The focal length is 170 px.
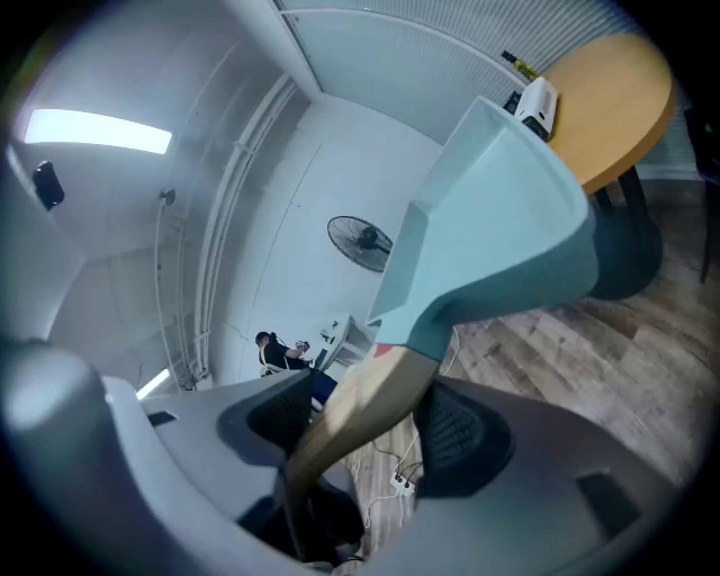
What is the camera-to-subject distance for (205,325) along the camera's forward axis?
2.272 m

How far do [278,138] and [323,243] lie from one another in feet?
5.239

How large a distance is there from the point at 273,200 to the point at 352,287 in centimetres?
153.9

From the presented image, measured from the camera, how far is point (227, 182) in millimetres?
1433

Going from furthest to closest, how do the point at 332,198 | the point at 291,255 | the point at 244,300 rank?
the point at 244,300 > the point at 291,255 > the point at 332,198

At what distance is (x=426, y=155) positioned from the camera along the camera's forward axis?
147.1 cm

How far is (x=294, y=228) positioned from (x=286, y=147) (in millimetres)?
1102

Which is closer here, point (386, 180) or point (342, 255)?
point (386, 180)

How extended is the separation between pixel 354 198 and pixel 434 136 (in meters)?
1.051

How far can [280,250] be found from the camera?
6.932ft

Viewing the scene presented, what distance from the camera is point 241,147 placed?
128.3cm

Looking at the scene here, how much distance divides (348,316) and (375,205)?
4.572 feet

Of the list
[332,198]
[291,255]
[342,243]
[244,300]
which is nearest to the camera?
[342,243]

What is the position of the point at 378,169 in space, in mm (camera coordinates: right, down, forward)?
(195, -1267, 1641)

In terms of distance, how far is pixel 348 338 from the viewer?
2.185m

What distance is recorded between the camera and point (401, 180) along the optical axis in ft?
5.348

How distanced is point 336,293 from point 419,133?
2.094m

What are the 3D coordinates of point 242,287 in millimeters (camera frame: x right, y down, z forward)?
(-1869, 36, 2370)

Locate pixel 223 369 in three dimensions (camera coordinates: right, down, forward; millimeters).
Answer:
(-3284, 2020, 3154)

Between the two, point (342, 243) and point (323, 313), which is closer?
point (342, 243)

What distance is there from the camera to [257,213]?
79.09 inches

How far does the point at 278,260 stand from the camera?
2156 millimetres
